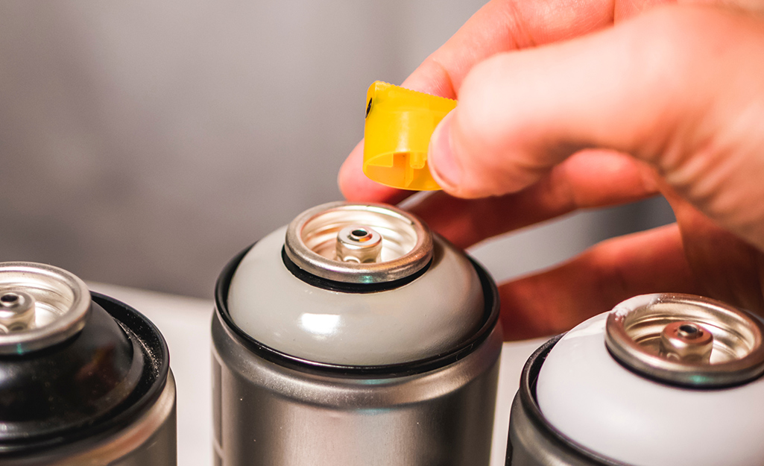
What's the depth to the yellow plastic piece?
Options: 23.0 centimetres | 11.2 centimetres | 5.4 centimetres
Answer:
23.0 centimetres
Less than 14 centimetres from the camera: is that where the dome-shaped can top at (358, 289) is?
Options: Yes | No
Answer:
No
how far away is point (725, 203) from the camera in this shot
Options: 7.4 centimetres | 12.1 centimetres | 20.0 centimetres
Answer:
20.0 centimetres
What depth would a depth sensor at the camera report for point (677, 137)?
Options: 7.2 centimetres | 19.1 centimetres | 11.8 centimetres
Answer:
19.1 centimetres
